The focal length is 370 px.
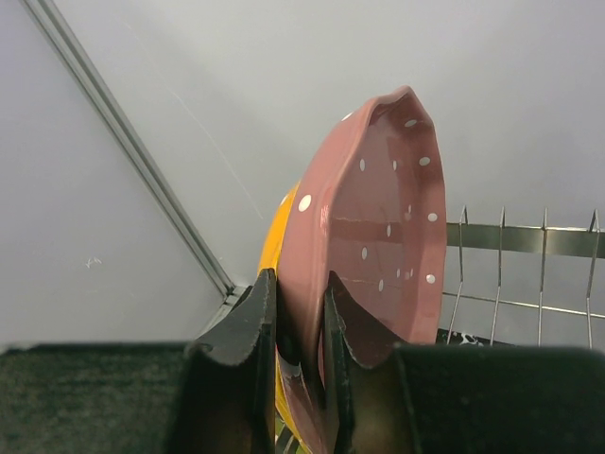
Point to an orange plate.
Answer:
(275, 237)

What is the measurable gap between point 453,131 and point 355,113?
0.981 ft

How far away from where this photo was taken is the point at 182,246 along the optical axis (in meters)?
0.833

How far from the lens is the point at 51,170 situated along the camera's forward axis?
0.598 metres

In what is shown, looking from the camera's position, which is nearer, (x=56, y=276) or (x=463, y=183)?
(x=463, y=183)

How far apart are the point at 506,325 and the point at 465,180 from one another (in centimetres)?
28.5

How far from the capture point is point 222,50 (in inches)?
18.55

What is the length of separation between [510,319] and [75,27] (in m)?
0.814

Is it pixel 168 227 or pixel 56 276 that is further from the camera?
pixel 168 227

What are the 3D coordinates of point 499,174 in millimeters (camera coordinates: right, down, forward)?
(214, -63, 407)

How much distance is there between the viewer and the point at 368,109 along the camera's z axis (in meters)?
0.140

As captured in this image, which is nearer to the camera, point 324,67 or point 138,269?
point 324,67

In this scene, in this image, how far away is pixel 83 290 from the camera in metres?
0.661

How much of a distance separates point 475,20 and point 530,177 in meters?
0.172

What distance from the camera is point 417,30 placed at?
35.0cm

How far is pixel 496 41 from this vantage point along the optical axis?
32.4cm

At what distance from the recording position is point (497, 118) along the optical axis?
36.8 centimetres

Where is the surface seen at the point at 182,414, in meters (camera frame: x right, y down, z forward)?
(-0.011, 0.016, 0.031)

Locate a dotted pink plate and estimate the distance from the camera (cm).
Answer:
[378,228], 20.3 cm
